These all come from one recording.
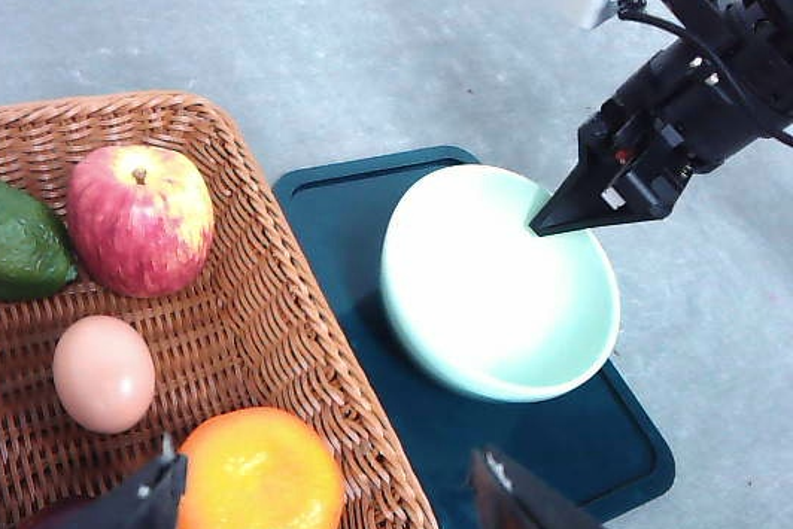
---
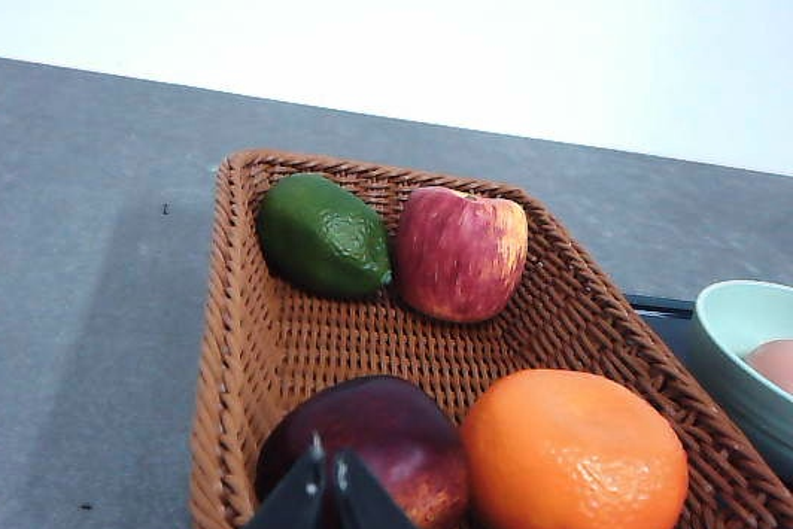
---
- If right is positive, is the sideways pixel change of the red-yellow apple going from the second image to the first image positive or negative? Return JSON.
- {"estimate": "negative"}
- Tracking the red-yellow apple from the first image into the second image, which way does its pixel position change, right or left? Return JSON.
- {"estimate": "right"}
